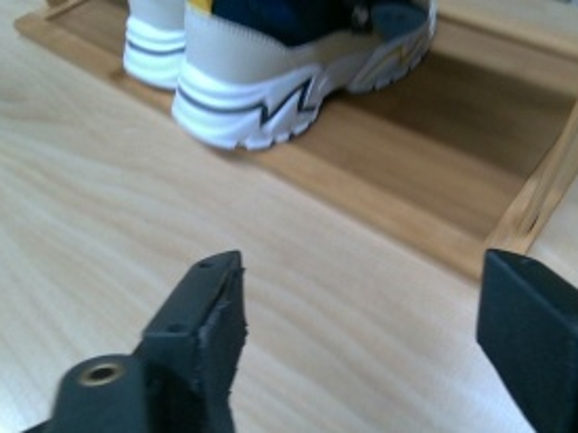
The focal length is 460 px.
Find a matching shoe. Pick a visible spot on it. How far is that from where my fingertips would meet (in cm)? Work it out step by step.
Where the fingertips would meet: at (359, 277), depth ~ 11.2 cm
Matching shoe: at (277, 53), depth ~ 25.6 cm
Forward = object depth - fingertip depth = 25.6 - 11.2 = 14.4 cm
Right of the fingertips ~ -3.5 cm
Down from the fingertips ~ -11.8 cm
Straight-line distance = sqrt(forward**2 + right**2 + down**2) = sqrt(14.4**2 + (-3.5)**2 + (-11.8)**2) = 18.9 cm
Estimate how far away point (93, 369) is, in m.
0.067
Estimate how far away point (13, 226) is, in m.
0.276
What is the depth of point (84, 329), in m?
0.232
